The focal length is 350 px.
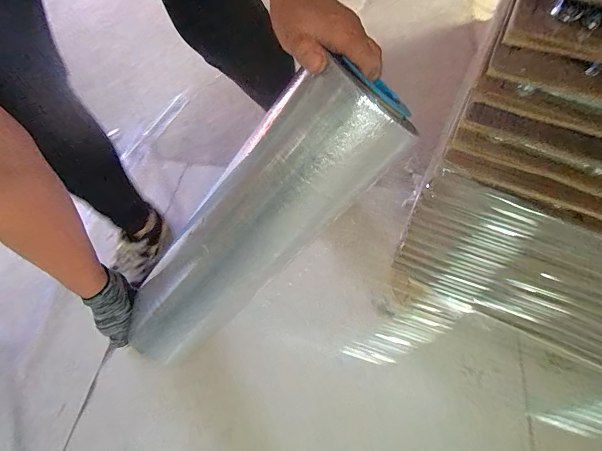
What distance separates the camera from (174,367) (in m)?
0.664

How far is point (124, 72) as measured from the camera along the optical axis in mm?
1127

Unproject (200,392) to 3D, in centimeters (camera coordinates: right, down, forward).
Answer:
(-19.2, 32.1, 66.1)

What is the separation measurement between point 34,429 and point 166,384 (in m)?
0.237

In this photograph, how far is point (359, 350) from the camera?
0.709 metres

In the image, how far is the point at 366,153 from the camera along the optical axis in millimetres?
327

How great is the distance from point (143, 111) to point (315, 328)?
81.4 centimetres

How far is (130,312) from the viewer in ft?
1.737

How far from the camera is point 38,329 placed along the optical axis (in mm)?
718

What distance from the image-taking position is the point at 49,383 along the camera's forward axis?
66.3 centimetres

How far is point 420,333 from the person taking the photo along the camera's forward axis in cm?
70.9

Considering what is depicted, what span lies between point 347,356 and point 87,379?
51.1cm

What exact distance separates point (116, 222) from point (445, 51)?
4.445ft

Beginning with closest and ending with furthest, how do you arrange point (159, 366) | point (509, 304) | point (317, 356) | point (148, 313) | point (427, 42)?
point (148, 313), point (509, 304), point (159, 366), point (317, 356), point (427, 42)

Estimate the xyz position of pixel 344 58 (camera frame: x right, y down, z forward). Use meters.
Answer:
(0.041, -0.157, 0.324)

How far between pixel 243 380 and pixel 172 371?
141 mm

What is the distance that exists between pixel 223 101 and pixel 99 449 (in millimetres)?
945

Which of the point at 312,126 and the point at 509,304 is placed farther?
the point at 509,304

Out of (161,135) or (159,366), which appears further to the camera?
(161,135)

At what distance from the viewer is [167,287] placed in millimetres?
485

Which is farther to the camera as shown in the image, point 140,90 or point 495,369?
point 140,90

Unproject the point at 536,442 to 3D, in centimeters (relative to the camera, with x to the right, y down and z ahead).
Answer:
(43.2, 39.7, 63.2)

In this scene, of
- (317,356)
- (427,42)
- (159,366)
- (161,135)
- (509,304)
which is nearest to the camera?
(509,304)
